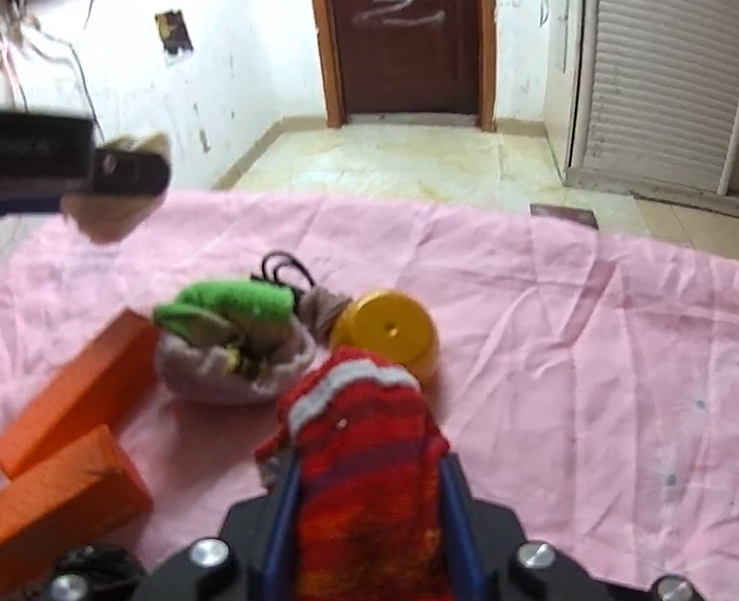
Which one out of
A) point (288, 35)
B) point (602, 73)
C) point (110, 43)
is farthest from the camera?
point (288, 35)

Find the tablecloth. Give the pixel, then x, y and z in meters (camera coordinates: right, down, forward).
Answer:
[629, 371], at (0.105, 0.026, 0.168)

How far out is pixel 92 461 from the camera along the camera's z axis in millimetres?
130

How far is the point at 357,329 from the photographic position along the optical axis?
163 millimetres

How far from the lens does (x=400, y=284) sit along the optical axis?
0.22m

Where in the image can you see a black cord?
(281,271)

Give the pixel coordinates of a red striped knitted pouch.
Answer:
(362,508)

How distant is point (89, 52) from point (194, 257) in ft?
4.41

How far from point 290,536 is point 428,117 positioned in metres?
2.61

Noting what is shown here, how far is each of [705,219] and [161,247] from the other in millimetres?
2125

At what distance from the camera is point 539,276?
0.21 m

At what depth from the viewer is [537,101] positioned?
7.252 feet

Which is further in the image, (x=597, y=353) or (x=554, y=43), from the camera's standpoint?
(x=554, y=43)

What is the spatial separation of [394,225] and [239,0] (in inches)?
90.76

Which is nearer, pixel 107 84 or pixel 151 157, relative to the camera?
pixel 151 157

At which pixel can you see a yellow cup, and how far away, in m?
(384, 331), 0.164 m

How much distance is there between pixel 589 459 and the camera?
143mm

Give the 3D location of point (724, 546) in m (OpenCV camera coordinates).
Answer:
(0.121, 0.078, 0.108)

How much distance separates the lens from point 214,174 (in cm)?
194.2

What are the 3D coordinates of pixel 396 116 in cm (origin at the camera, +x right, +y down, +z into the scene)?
(14.7, -102.9, 248.7)

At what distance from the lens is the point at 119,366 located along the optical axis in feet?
0.56
